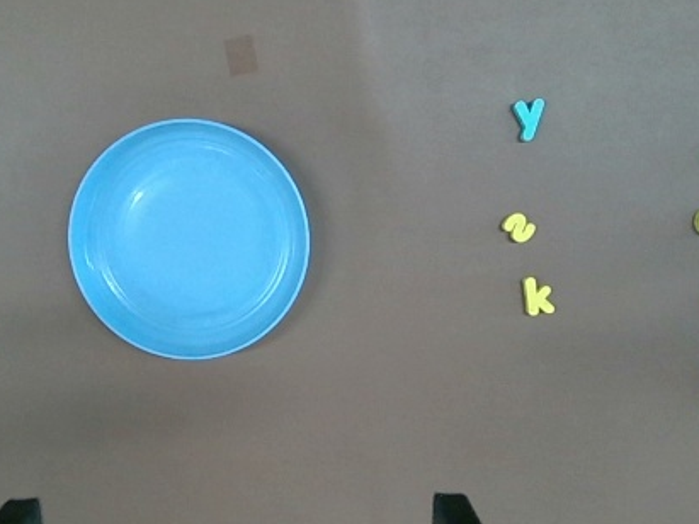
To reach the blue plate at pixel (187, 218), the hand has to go left.
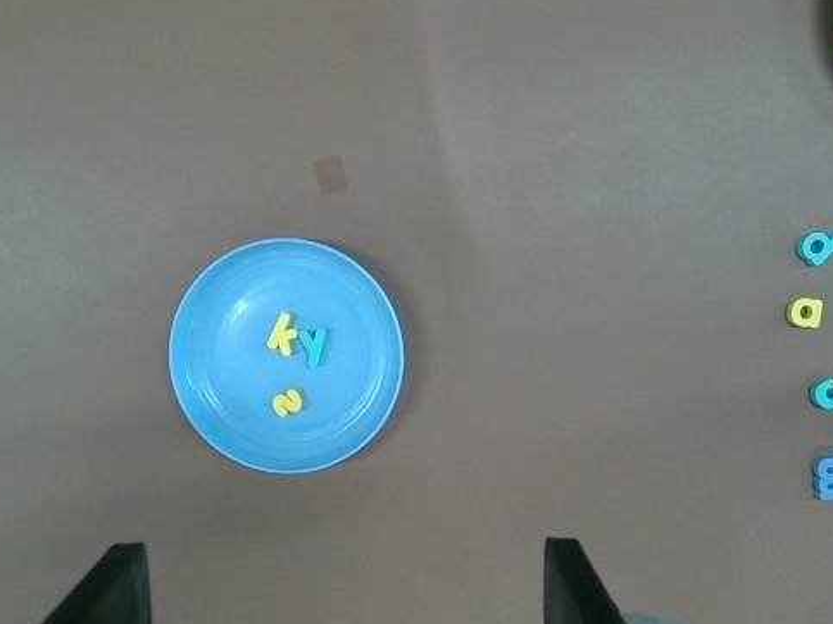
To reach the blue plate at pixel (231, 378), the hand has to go left.
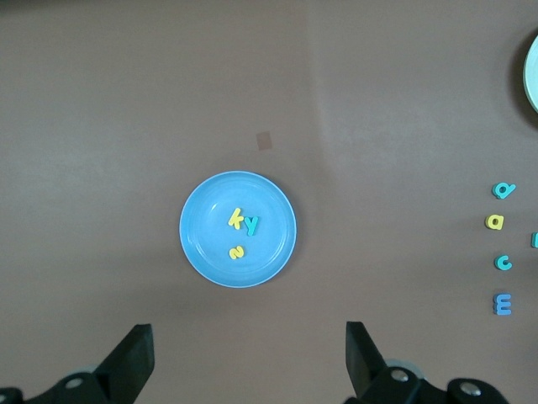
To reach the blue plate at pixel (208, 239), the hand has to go left.
